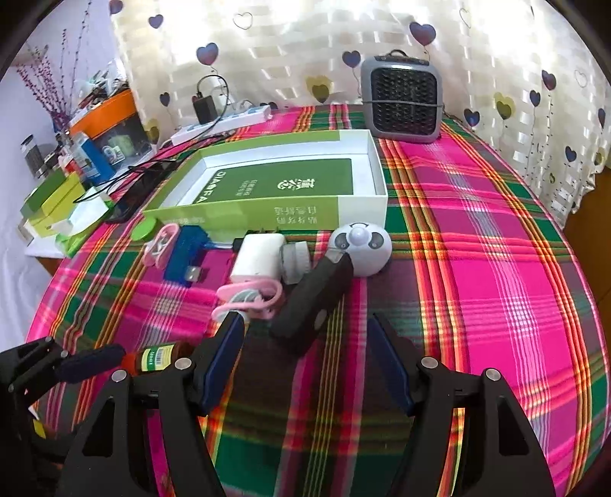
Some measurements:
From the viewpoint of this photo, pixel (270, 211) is 18.6 centimetres away.
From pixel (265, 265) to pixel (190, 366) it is 9.2 centimetres.
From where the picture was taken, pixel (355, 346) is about 12.9 centimetres away.
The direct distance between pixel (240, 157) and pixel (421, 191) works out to 23.8 centimetres.
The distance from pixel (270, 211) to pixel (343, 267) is 8.1 centimetres.
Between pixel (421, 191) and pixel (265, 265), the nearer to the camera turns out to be pixel (265, 265).
